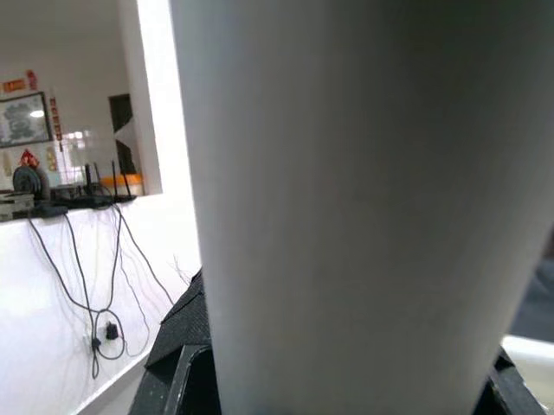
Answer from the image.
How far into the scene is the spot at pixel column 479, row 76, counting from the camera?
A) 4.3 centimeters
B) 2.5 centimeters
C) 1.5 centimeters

A

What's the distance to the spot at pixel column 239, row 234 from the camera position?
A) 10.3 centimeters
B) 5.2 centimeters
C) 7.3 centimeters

B

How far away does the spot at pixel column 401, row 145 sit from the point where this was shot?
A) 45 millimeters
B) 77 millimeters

A

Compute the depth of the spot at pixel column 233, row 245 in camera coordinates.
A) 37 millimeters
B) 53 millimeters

B

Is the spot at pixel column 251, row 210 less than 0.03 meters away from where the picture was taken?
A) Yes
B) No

B

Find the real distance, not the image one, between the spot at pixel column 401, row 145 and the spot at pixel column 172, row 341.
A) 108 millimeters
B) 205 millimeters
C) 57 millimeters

C

